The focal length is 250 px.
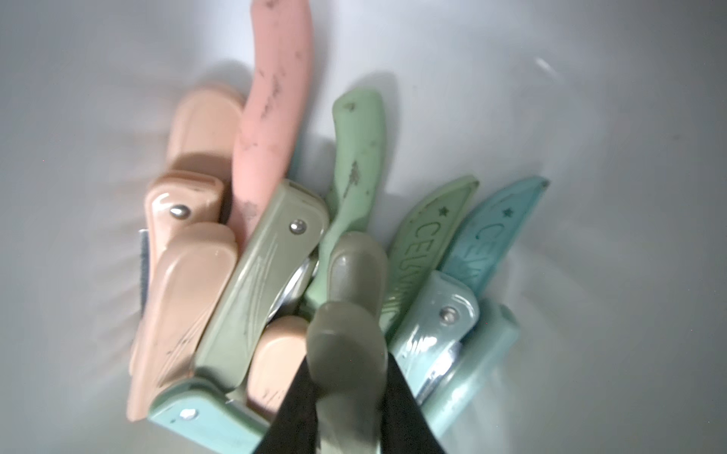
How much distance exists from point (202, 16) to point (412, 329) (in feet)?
0.422

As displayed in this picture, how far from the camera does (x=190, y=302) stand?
0.092m

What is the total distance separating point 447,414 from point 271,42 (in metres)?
0.143

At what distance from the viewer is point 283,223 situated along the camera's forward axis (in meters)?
0.087

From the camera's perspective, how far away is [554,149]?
87 mm

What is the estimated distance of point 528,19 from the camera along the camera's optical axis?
7.6cm

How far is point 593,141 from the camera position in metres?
0.085

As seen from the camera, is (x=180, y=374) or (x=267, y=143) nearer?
(x=267, y=143)

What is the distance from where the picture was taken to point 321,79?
0.087 meters

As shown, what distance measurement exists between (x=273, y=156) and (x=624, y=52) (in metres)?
0.112

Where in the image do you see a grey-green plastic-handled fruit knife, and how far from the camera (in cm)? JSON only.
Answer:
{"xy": [351, 307], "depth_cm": 8.1}

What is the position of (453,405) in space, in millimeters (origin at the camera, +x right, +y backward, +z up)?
(42, -105, -71)

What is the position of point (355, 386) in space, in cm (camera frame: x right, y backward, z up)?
(0.1, -7.6, -4.5)

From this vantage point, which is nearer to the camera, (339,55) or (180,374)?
(339,55)

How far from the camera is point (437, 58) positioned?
82 millimetres

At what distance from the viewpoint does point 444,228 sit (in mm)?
93

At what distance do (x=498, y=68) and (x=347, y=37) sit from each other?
0.161ft
